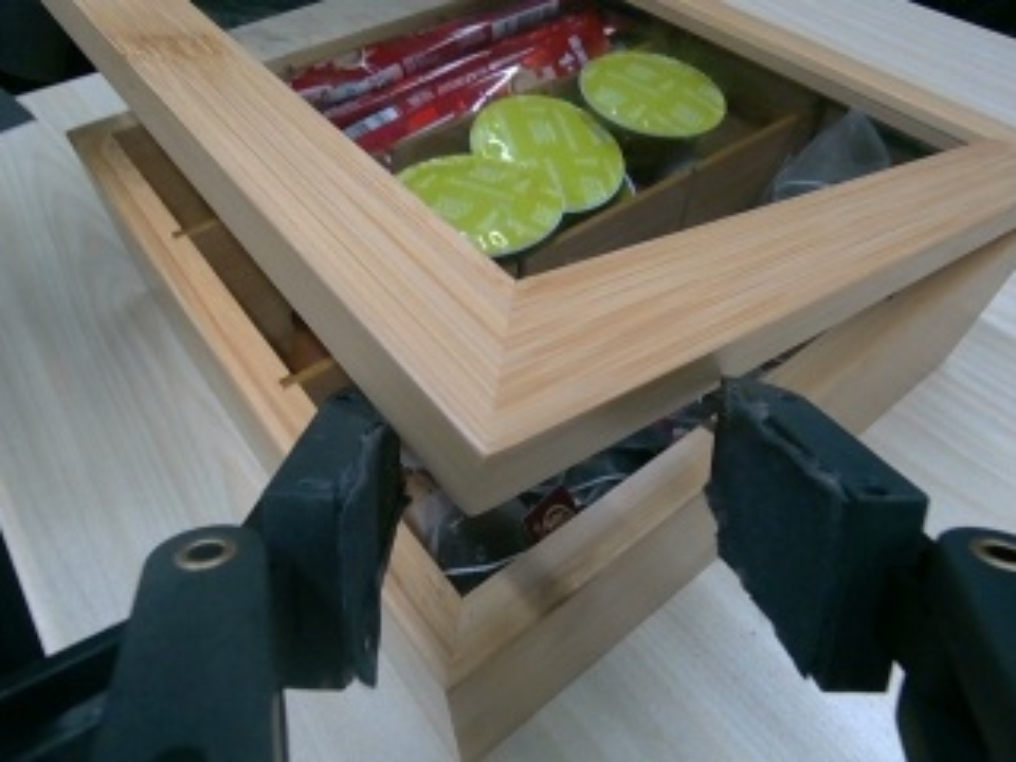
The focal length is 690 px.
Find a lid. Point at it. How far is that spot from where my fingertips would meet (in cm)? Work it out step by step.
Where the fingertips would meet: at (551, 420), depth ≈ 11.2 cm
Lid: at (649, 93), depth ≈ 24.4 cm
Forward = object depth - fingertip depth = 24.4 - 11.2 = 13.2 cm
Right of the fingertips ≈ 4.5 cm
Down from the fingertips ≈ -10.8 cm
Distance = √(forward² + right² + down²) = √(13.2² + 4.5² + (-10.8)²) = 17.6 cm
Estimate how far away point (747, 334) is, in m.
0.100
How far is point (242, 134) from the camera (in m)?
0.127
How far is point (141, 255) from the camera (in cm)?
21.7
